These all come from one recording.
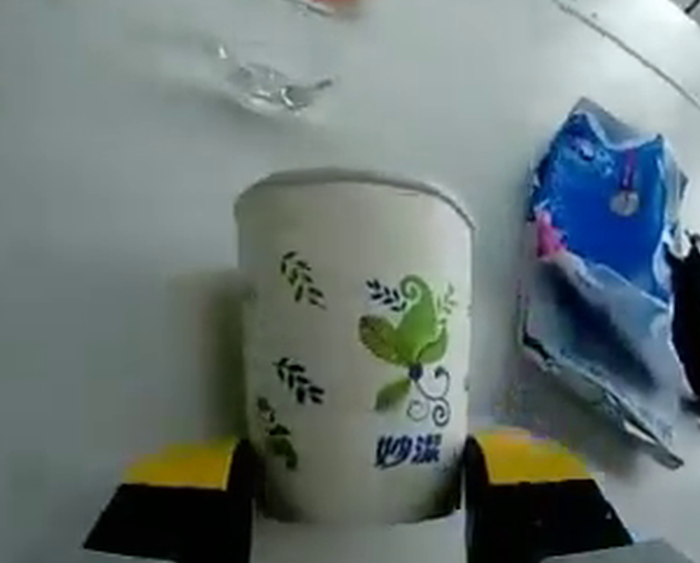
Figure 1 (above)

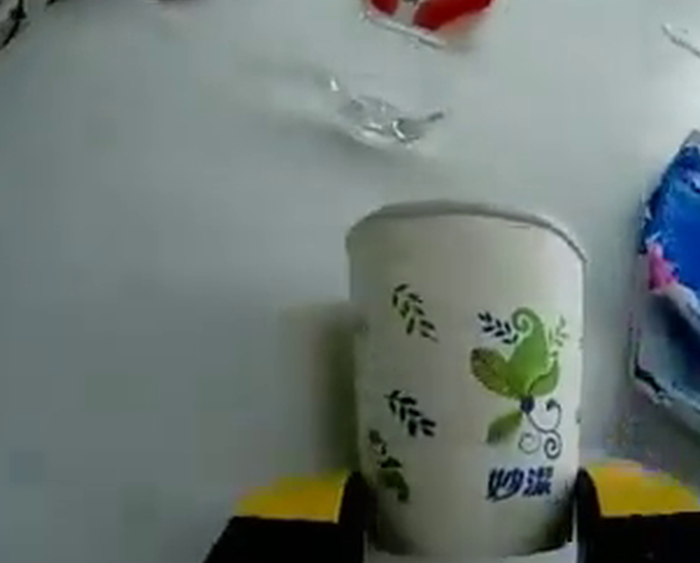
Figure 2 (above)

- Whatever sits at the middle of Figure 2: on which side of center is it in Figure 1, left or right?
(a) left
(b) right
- (a)
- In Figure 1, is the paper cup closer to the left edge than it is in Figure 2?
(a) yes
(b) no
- (a)
